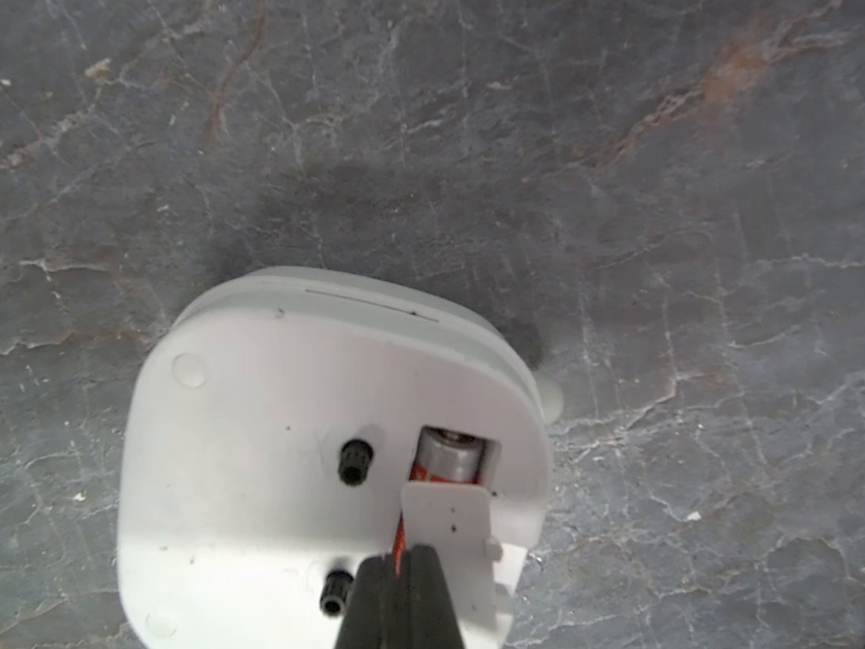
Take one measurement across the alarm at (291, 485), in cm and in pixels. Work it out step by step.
Real span ≈ 8.7 cm
Edges: (123, 454), (542, 532)
Span in the image = √((542 - 123)² + (532 - 454)²) = 426 px
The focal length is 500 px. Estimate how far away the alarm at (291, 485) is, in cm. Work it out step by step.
Depth = focal length × real span / span in the image = 500 × 8.7 / 426 = 10.2 cm
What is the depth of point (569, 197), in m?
0.126
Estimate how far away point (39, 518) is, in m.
0.152
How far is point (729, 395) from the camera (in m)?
0.137
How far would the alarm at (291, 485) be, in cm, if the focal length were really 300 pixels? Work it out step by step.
Depth = focal length × real span / span in the image = 300 × 8.7 / 426 = 6.1 cm
